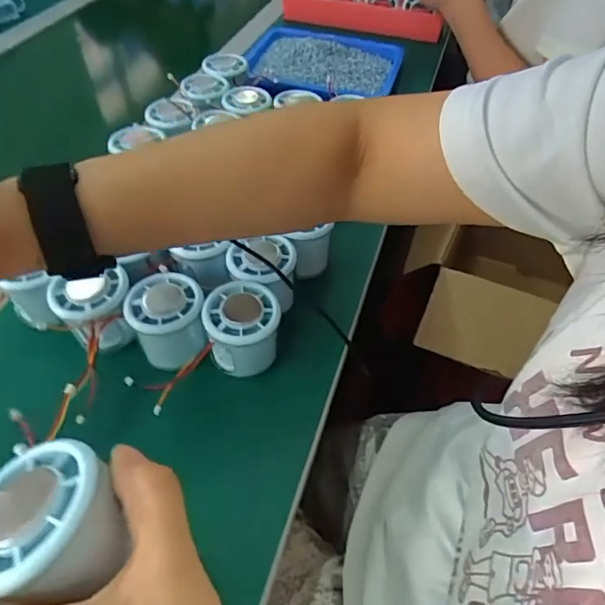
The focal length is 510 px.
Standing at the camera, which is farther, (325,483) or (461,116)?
(325,483)

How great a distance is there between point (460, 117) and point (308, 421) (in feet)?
0.925

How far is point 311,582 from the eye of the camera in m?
0.431

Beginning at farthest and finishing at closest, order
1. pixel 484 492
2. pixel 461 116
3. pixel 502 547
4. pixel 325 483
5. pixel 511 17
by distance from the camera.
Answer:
pixel 511 17 → pixel 325 483 → pixel 484 492 → pixel 502 547 → pixel 461 116

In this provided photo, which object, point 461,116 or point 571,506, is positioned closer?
point 571,506

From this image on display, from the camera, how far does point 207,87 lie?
1.970 feet

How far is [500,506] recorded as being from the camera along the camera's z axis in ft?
0.993

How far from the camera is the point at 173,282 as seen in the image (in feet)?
1.318

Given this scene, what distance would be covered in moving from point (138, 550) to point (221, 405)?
0.234m

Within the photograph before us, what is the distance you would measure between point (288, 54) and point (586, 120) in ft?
1.984

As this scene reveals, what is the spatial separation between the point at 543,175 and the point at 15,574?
27.0cm

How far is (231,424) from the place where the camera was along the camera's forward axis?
0.431 metres

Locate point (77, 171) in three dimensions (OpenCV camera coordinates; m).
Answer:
(-0.117, -0.069, 0.270)

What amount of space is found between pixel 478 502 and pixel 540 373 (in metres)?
0.116

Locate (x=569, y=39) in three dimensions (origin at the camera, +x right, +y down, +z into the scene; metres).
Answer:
(0.290, -0.286, 0.520)

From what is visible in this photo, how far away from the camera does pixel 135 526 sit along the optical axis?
0.201m

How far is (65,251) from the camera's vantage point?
0.280 m

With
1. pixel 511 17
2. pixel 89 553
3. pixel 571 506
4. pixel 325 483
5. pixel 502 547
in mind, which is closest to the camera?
pixel 89 553

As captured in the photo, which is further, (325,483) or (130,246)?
(325,483)

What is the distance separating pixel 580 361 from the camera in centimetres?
23.6

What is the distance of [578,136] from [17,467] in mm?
283

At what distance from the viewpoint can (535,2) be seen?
23.33 inches

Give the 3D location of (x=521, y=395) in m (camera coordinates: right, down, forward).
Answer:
(0.122, 0.052, 0.277)
